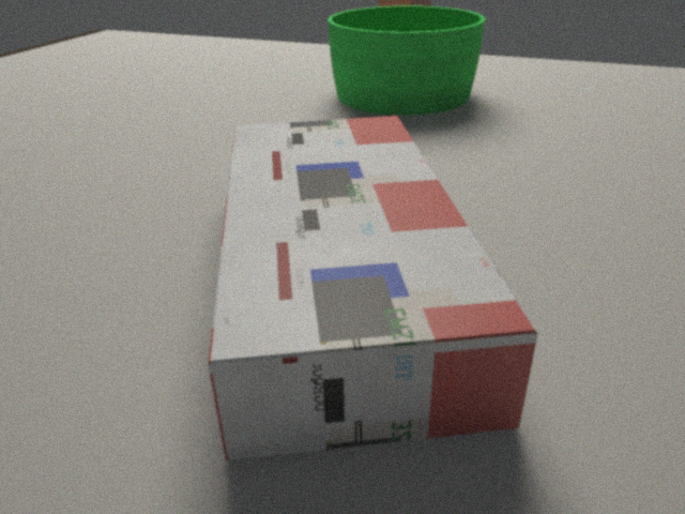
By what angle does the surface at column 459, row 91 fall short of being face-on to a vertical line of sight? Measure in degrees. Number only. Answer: 80
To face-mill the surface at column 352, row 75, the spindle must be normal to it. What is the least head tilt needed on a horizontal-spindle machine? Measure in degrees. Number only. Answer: 6
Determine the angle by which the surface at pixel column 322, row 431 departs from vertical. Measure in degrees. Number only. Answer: 0
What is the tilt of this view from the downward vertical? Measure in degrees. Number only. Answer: 59
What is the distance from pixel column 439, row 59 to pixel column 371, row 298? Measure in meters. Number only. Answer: 0.320
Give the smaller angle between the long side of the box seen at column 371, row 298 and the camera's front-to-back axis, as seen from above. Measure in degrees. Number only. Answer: 6
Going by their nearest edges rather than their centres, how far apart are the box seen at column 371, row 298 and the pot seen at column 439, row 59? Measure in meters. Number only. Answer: 0.125
